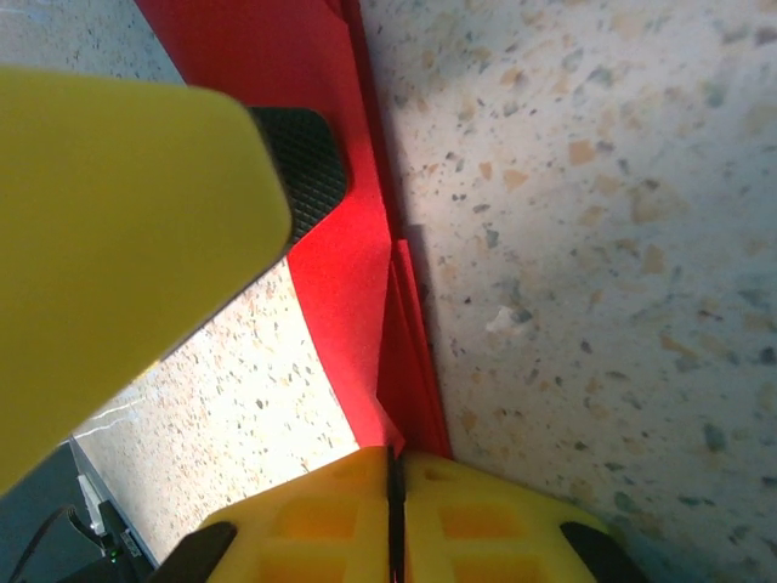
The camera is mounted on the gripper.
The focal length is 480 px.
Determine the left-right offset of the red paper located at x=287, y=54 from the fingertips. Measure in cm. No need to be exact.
left: 2 cm
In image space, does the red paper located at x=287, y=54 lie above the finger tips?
yes
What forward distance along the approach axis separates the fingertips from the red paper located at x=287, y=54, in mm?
around 27 mm
